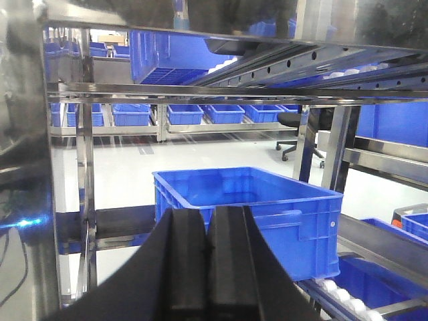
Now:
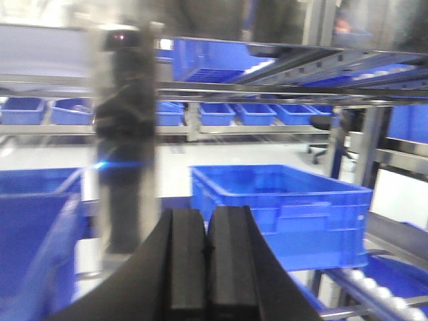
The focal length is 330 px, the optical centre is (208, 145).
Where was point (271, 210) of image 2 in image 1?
hidden
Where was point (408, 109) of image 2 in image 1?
[375, 107]
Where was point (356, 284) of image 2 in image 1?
[330, 296]
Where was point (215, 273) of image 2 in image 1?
on the gripper
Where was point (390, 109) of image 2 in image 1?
[358, 108]
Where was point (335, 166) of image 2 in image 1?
[304, 165]
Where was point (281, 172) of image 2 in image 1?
[250, 175]
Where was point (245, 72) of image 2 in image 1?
[207, 72]
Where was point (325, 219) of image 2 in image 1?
[296, 229]
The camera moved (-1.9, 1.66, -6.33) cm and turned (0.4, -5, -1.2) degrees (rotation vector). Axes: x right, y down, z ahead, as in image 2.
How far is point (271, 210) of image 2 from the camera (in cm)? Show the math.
Match in image 1: hidden, so can't triangulate
Depth by eye ≈ 64.3 cm
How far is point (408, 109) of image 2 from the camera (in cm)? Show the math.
Match in image 1: (375, 107)
Lens distortion: small
Without the rotation = (375, 107) rotated by (-0.4, 5, 1.2) degrees = (414, 111)
Parallax in x = 414 − 408 = 6 px, too small to triangulate
Depth by eye ≈ 116.1 cm
